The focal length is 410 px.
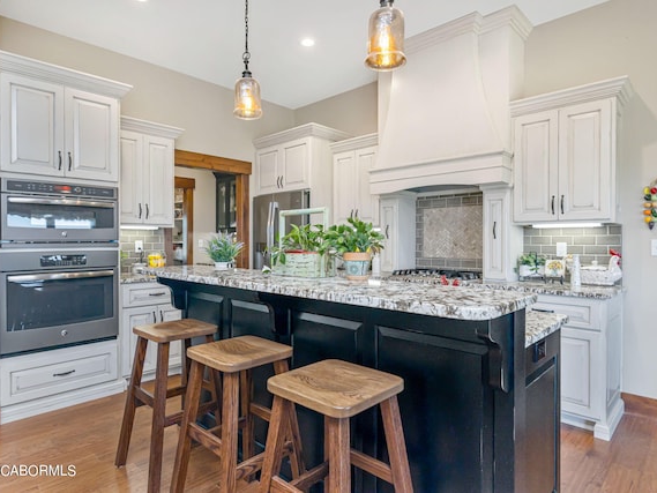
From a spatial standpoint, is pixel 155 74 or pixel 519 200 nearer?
pixel 519 200

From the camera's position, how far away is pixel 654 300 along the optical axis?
3.01 metres

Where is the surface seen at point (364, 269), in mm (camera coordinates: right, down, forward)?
(163, 106, 1902)

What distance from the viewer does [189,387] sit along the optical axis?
179 centimetres

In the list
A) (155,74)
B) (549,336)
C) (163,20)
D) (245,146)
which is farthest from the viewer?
(245,146)

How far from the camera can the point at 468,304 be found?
1.19 m

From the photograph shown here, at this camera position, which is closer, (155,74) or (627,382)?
(627,382)

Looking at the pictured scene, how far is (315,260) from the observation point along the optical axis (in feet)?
6.59

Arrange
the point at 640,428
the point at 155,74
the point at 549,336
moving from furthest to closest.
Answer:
the point at 155,74, the point at 640,428, the point at 549,336

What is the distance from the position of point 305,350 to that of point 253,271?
0.72m

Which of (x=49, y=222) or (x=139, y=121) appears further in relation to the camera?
(x=139, y=121)

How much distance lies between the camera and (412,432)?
1.54 m

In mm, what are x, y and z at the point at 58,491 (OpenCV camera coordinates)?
(-1347, 1220, 2023)

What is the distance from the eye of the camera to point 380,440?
5.32 ft

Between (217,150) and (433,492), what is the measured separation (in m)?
4.08

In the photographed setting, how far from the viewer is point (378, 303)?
4.35 ft

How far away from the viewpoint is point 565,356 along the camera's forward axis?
277 cm

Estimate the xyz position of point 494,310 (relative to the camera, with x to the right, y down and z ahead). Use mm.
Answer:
(451, 173, 1140)

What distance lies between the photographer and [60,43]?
3510 millimetres

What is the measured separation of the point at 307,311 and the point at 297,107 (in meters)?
4.16

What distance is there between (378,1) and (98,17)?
2.22 metres

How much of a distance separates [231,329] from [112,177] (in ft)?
5.93

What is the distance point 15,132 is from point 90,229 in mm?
802
